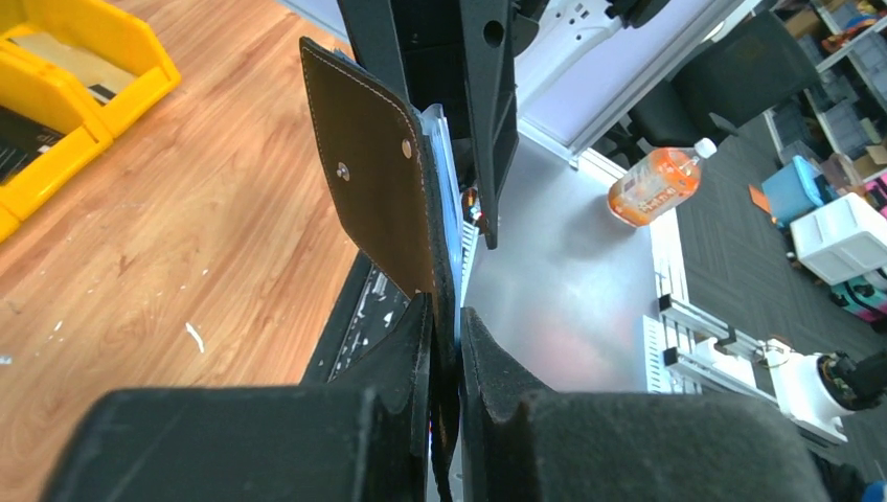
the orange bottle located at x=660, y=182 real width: 10.2 cm
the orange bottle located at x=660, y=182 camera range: 80.3 cm
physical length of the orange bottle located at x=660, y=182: 20.6 cm
